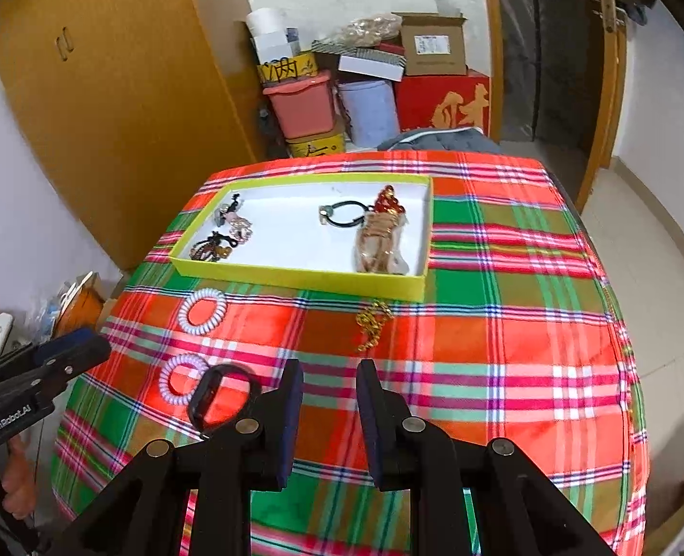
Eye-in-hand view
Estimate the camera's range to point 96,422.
20.5 centimeters
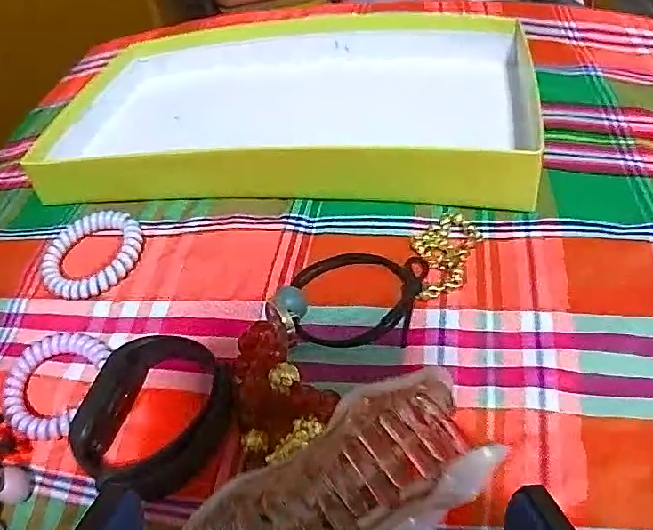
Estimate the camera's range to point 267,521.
12.2 centimeters
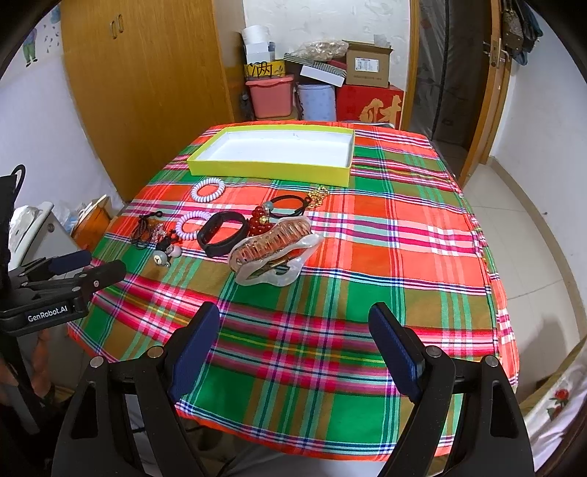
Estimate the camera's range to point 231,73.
68.7 centimeters
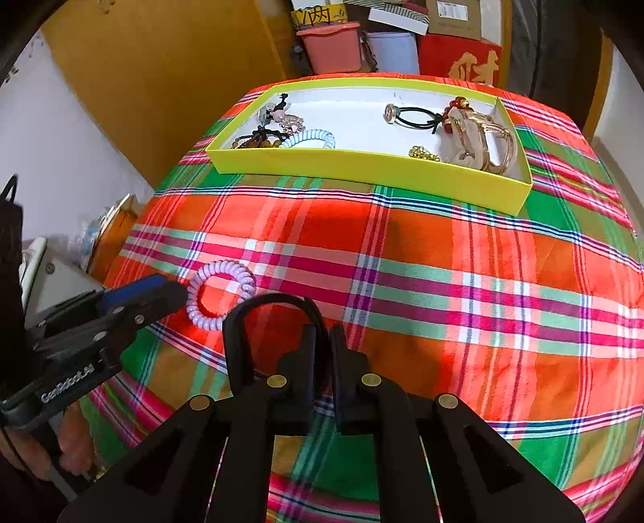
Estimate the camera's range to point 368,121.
21.8 centimeters
